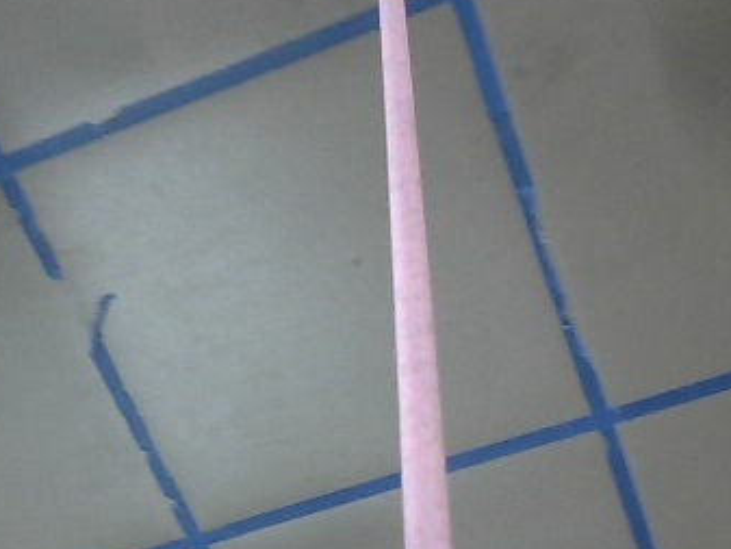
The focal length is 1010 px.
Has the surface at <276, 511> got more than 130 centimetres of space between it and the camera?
nope

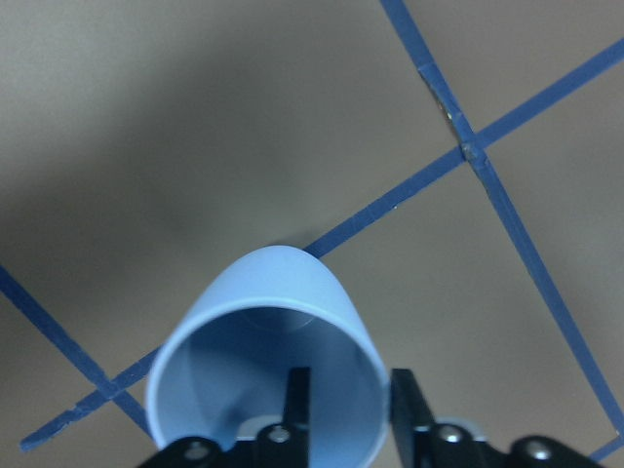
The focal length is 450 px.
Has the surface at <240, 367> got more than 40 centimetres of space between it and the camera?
nope

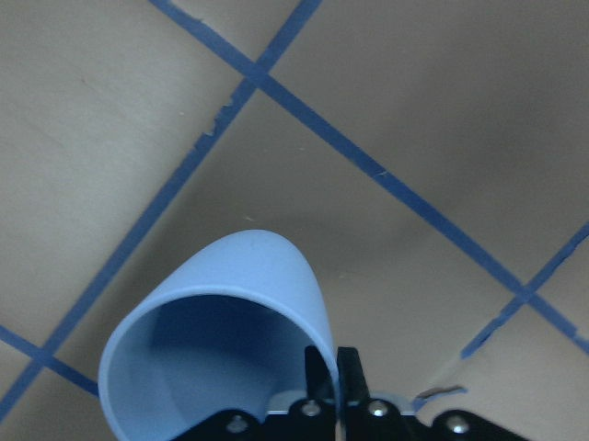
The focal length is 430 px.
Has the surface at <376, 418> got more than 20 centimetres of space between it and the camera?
nope

